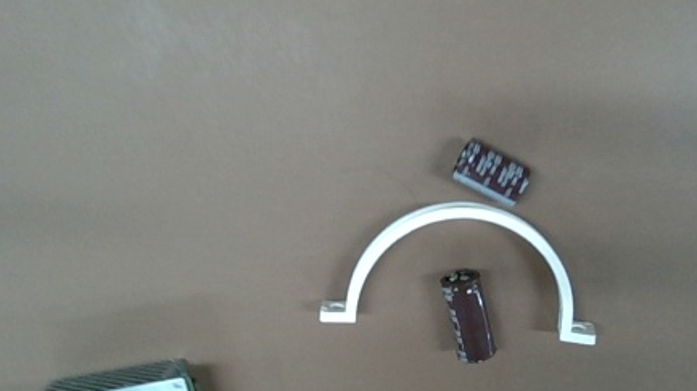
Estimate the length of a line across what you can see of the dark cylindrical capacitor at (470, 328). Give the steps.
Physical span ≈ 6.5 cm
Endpoints: (458, 271), (478, 360)
Span in the image = √((478 − 458)² + (360 − 271)²) = 91 px
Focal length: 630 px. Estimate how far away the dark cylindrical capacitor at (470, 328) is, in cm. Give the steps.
Depth = focal length × physical span / span in the image = 630 × 6.5 / 91 = 45.0 cm
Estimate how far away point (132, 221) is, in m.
0.451
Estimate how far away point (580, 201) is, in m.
0.448
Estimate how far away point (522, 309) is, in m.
0.468
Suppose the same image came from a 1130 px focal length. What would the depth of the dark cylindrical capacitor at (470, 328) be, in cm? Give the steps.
Depth = focal length × physical span / span in the image = 1130 × 6.5 / 91 = 80.7 cm
